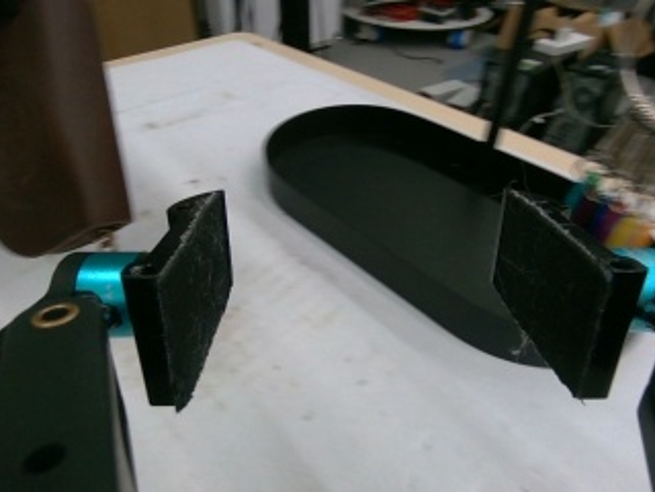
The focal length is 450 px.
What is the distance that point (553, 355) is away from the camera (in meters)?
0.088

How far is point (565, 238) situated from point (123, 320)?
83mm

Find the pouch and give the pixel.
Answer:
(37, 132)

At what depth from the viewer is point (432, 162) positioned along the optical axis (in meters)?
0.385

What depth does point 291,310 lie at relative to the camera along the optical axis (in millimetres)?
261

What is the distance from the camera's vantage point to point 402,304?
10.48 inches

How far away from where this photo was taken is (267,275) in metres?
0.283

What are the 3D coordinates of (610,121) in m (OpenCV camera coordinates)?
(1.024, -0.447, 1.594)

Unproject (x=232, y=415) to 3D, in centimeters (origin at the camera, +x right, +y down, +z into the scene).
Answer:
(-4.5, 8.0, 21.1)

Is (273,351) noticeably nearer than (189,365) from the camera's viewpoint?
No

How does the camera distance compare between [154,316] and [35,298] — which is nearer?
[154,316]

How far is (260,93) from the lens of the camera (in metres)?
0.504

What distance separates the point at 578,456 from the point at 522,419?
0.026 meters

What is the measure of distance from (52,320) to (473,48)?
9.725 ft

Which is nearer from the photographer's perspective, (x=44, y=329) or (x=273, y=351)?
(x=44, y=329)

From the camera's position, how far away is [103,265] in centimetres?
8.5

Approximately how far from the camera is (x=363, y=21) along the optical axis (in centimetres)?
262.5

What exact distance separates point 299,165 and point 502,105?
0.165 meters

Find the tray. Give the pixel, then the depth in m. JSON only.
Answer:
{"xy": [385, 193], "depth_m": 0.353}
